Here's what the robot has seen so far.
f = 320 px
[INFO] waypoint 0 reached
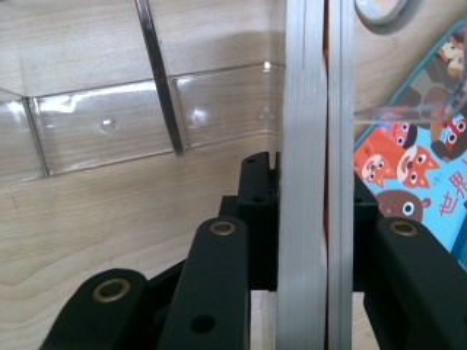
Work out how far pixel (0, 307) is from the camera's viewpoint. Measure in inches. 8.2 in.
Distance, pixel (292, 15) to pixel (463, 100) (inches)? The distance is about 8.2 in.
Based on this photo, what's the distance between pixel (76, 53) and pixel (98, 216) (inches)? I get 3.9 in.
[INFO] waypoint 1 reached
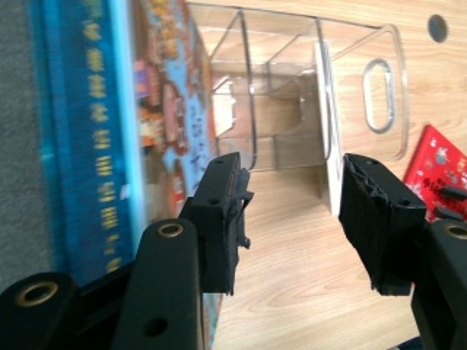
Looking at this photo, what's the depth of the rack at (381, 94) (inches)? It's about 13.1 in away.
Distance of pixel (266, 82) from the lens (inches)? Looks like 16.4 in.
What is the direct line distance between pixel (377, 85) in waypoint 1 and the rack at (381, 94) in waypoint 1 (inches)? I get 0.5 in.
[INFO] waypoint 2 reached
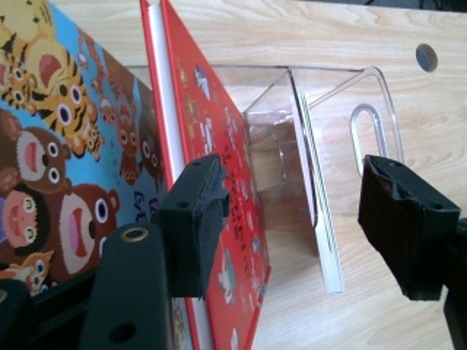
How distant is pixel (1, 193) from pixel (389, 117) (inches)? 10.5 in or so.
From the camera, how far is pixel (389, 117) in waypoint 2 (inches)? 10.4 in or so.
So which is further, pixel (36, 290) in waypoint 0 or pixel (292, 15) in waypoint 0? It's pixel (36, 290) in waypoint 0.
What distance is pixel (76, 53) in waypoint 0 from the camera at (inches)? Pixel (76, 53) in waypoint 0 sits about 7.7 in away.
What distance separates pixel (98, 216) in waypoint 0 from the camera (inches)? Pixel (98, 216) in waypoint 0 sits about 8.2 in away.
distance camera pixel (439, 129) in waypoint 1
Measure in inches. Somewhere near 20.5 in.
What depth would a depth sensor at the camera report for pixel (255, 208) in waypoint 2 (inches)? 12.8 in or so.
